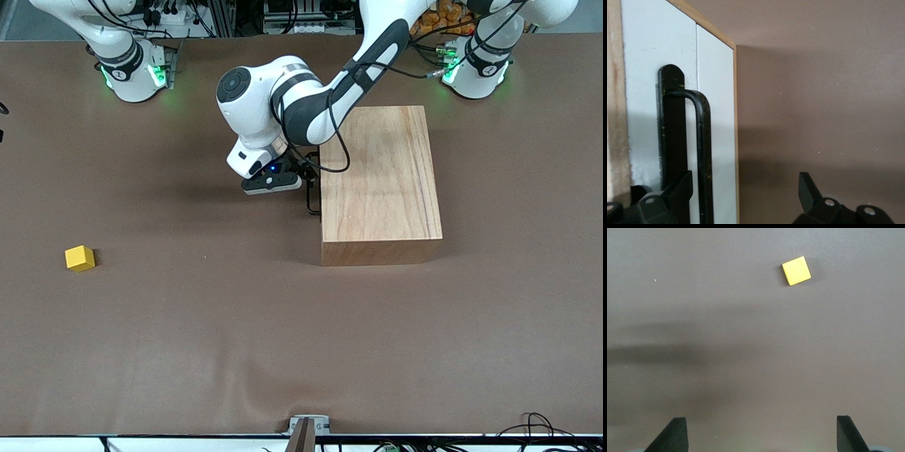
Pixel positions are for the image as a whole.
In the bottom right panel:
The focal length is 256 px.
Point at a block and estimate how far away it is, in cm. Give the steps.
Position in the image: (796, 271)
Endpoints: (784, 275), (808, 266)
Span in pixels = sqrt((808 - 784)^2 + (275 - 266)^2) = 26 px
Real span ≈ 5.4 cm
Distance from the camera = focal length * real span / span in pixels = 256 * 5.4 / 26 = 53.2 cm
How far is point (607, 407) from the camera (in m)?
0.675
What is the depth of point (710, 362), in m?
0.647
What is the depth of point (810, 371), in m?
0.658
